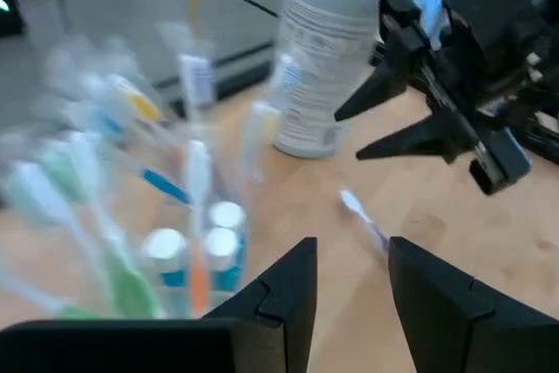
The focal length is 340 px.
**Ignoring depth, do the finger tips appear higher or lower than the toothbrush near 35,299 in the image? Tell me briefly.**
In the image, the finger tips appear higher than the toothbrush near 35,299.

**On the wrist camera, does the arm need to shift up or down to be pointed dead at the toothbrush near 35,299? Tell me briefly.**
Shift down.

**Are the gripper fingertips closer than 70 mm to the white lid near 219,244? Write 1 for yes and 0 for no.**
0

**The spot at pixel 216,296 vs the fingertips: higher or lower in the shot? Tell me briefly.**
In the shot, the spot at pixel 216,296 appears lower than the fingertips.

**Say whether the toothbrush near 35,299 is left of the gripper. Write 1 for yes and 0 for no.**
1

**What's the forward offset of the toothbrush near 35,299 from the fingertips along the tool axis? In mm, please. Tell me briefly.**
I'd say 113 mm.

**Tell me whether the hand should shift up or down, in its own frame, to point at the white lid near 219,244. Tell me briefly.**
Go down.

